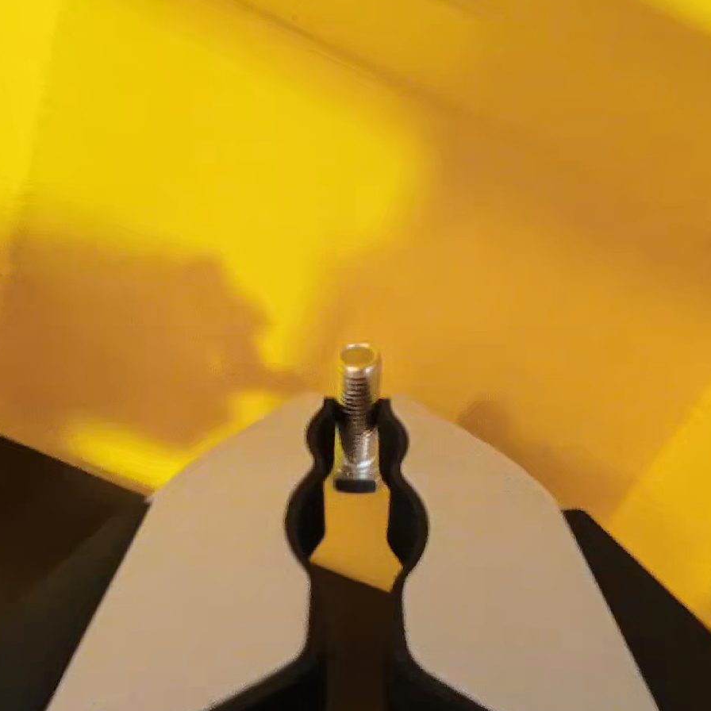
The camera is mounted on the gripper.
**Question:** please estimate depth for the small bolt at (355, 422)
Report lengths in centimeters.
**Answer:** Approximately 13.4 cm.

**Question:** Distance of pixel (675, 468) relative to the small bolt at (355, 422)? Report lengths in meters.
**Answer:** Approximately 0.093 m.

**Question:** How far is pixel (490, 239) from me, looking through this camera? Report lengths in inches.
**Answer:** Approximately 6.5 in.

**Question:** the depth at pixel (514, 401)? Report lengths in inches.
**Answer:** Approximately 6.9 in.

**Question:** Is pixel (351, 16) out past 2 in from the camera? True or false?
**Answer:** True.

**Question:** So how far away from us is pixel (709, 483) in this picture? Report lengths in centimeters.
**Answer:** Approximately 15.3 cm.

